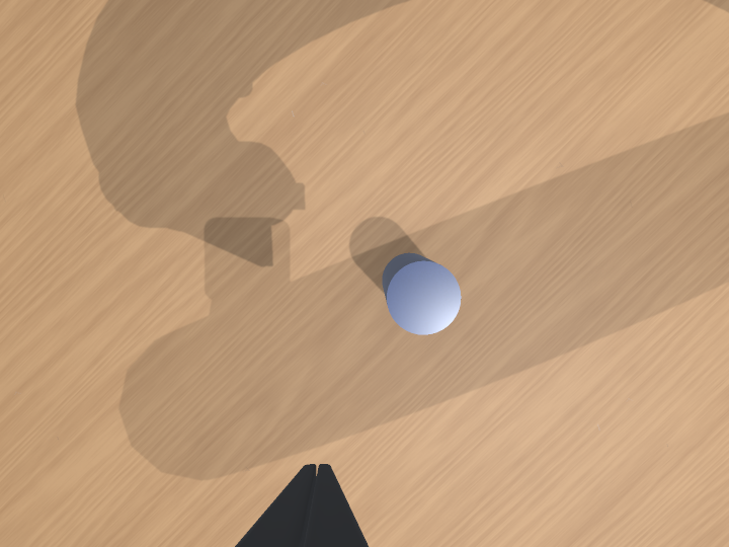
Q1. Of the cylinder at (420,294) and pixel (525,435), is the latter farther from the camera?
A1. yes

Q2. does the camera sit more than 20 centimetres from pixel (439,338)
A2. yes

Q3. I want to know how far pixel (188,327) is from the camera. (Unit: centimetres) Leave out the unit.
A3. 33.8

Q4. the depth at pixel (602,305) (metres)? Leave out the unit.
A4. 0.335

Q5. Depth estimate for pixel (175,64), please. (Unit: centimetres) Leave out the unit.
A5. 32.8

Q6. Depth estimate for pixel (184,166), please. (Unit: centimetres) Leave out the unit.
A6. 33.2

